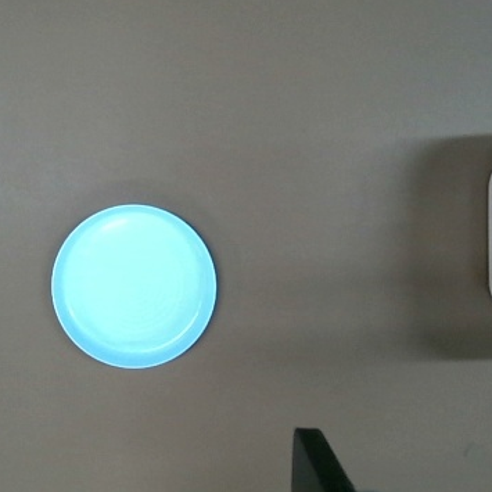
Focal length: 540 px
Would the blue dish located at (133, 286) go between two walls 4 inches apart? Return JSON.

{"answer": false}

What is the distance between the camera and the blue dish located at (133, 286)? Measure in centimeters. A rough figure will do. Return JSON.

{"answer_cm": 62}

